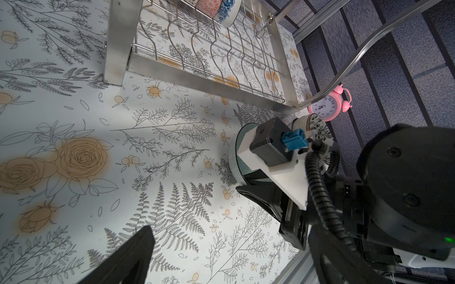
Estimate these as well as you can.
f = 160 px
Robot, how far forward along the gripper's axis is the pink bowl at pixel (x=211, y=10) from your fingertips (cm)?
=> 29.0 cm
What planar nudge makes the fingers point straight at the pink bowl (cm)?
=> 3.3 cm to the left, 15.5 cm up
